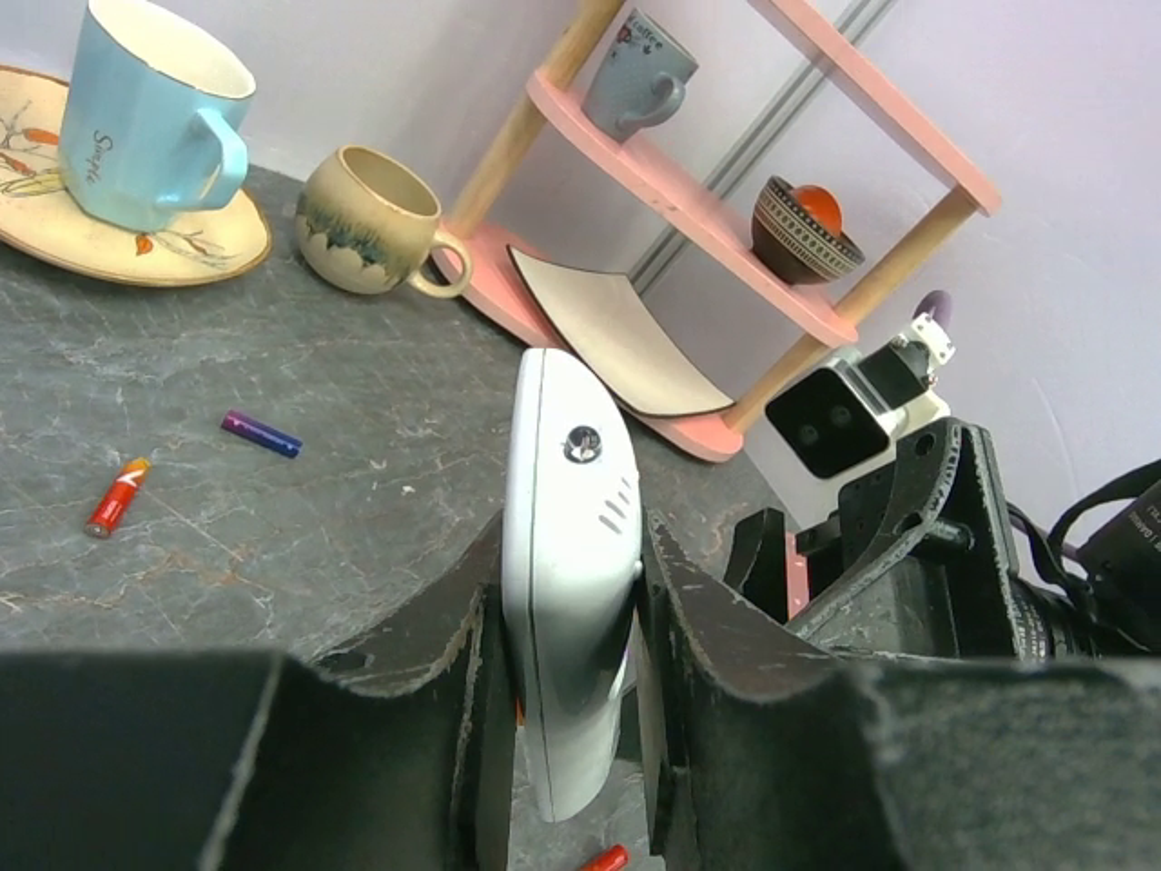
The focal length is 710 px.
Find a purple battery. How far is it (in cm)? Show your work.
Location: (236, 421)
Edges: (224, 417), (298, 451)
Apparent size = sqrt((298 - 224)**2 + (451 - 417)**2) = 81 px
Real size ~ 4.3 cm
Distance = focal length * real size / apparent size = 710 * 4.3 / 81 = 37.7 cm
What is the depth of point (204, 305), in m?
0.447
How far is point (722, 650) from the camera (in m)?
0.080
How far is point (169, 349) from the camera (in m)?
0.407
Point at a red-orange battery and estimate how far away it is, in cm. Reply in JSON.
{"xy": [106, 518], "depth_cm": 30.8}
